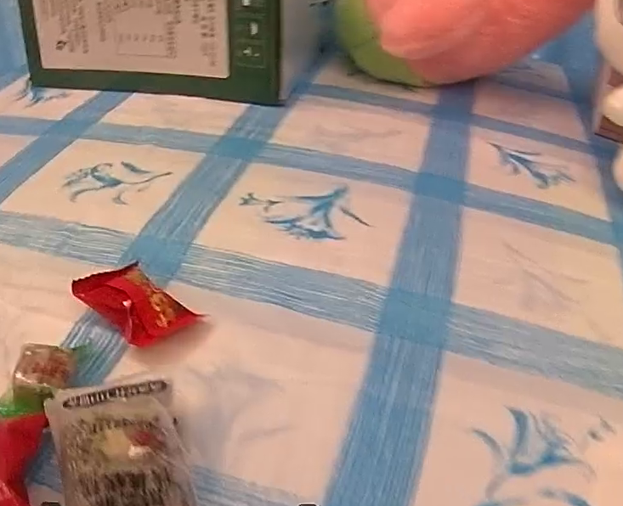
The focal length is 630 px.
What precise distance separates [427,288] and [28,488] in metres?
0.18

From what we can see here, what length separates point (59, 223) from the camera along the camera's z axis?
1.003ft

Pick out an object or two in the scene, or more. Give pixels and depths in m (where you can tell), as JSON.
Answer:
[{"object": "clear snack packet", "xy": [133, 488]}, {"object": "tablecloth", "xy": [519, 306], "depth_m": 0.277}, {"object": "green box", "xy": [171, 8], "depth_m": 0.403}, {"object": "pink plush", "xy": [460, 0], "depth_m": 0.406}]

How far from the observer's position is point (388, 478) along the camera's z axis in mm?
203

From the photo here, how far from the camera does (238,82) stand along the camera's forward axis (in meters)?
0.42

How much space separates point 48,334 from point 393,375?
5.54 inches

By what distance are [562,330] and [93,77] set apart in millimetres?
362

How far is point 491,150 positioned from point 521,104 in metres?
0.10

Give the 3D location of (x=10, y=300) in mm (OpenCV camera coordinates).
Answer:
(-133, 18, 261)

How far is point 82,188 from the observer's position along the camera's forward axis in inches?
13.06

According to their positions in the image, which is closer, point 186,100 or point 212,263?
point 212,263

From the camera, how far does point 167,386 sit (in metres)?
0.20

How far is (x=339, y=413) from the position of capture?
22.4 cm

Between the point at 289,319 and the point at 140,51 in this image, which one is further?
the point at 140,51

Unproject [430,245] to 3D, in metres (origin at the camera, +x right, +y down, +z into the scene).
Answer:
(0.058, -0.005, 0.307)

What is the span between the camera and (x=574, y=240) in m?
0.32

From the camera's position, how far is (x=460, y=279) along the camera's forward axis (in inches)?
11.35

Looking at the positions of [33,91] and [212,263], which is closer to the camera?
[212,263]
